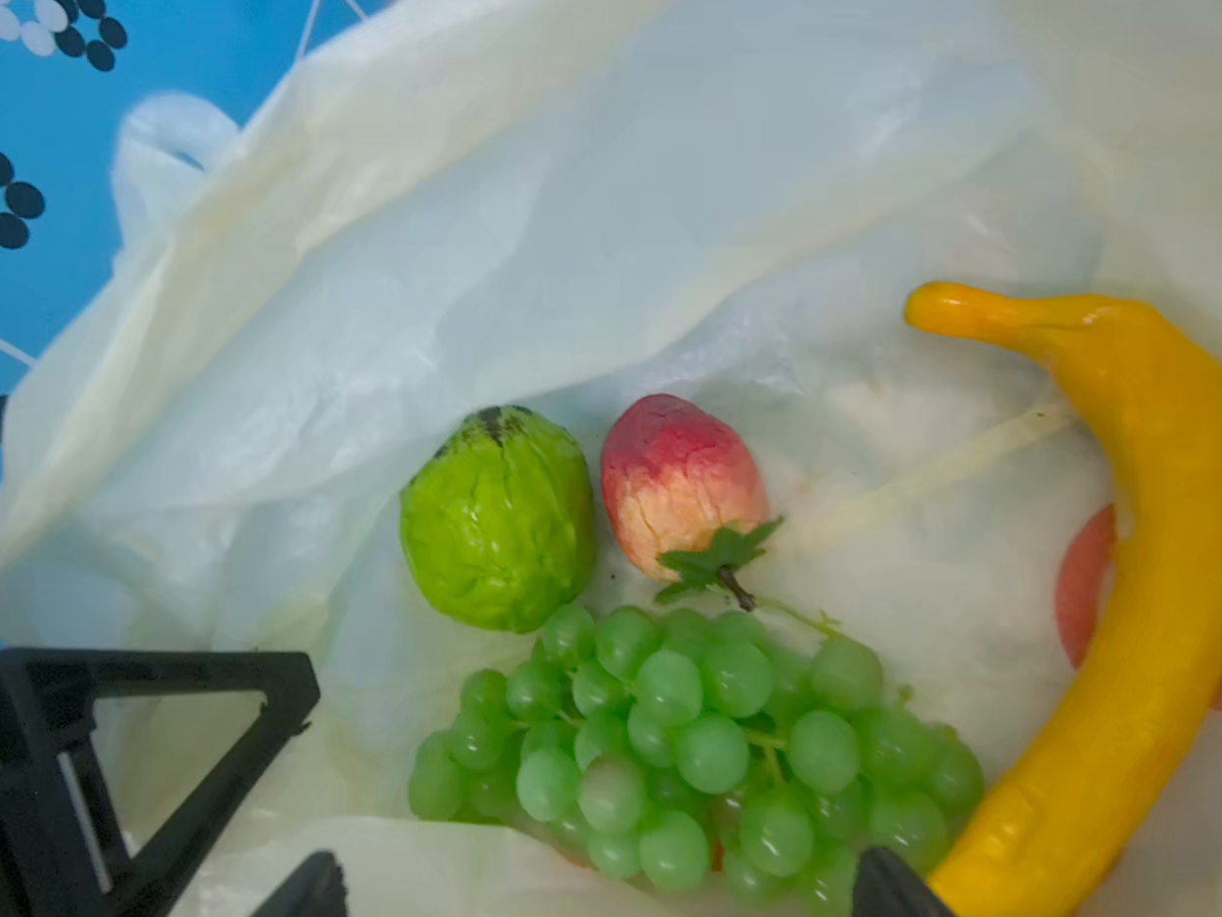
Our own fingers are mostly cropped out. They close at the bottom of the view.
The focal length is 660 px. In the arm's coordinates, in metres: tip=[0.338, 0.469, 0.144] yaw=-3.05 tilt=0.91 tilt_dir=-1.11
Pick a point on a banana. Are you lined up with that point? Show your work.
Banana: pixel (1136, 597)
Going straight down, the gripper lands at: (732, 839)
Gap right in the picture ≈ 0.101 m
Gap up in the picture ≈ 0.054 m
Picture right, in the arm's axes = (cos(yaw), sin(yaw)) = (cos(-3.05), sin(-3.05)) = (-0.996, -0.091)
Picture up, in the arm's axes = (-sin(yaw), cos(yaw)) = (0.091, -0.996)
Move = gap right × picture right + gap up × picture up = 0.101 × (-0.996, -0.091) + 0.054 × (0.091, -0.996) = (-0.096, -0.063) m
Target = tip + move = (0.338, 0.469) + (-0.096, -0.063) = (0.242, 0.406) m
Distance to move = √((-0.096)² + (-0.063)²) = 0.115 m
Lined up (within 0.02 m)? 0.115 ≥ 0.02, so no
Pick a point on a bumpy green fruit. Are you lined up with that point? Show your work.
Bumpy green fruit: pixel (493, 519)
Going straight down, the gripper lands at: (732, 839)
Gap right in the picture ≈ -0.064 m
Gap up in the picture ≈ 0.084 m
Picture right, in the arm's axes = (cos(yaw), sin(yaw)) = (cos(-3.05), sin(-3.05)) = (-0.996, -0.091)
Picture up, in the arm's axes = (-sin(yaw), cos(yaw)) = (0.091, -0.996)
Move = gap right × picture right + gap up × picture up = -0.064 × (-0.996, -0.091) + 0.084 × (0.091, -0.996) = (0.071, -0.078) m
Target = tip + move = (0.338, 0.469) + (0.071, -0.078) = (0.409, 0.391) m
Distance to move = √(0.071² + (-0.078)²) = 0.105 m
Lined up (within 0.02 m)? 0.105 ≥ 0.02, so no
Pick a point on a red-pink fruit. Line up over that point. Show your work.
Red-pink fruit: pixel (679, 485)
Going straight down, the gripper lands at: (732, 839)
Gap right in the picture ≈ -0.006 m
Gap up in the picture ≈ 0.091 m
Picture right, in the arm's axes = (cos(yaw), sin(yaw)) = (cos(-3.05), sin(-3.05)) = (-0.996, -0.091)
Picture up, in the arm's axes = (-sin(yaw), cos(yaw)) = (0.091, -0.996)
Move = gap right × picture right + gap up × picture up = -0.006 × (-0.996, -0.091) + 0.091 × (0.091, -0.996) = (0.014, -0.090) m
Target = tip + move = (0.338, 0.469) + (0.014, -0.090) = (0.352, 0.379) m
Distance to move = √(0.014² + (-0.090)²) = 0.091 m
Already lined up (within 0.02 m)? 0.091 ≥ 0.02, so no
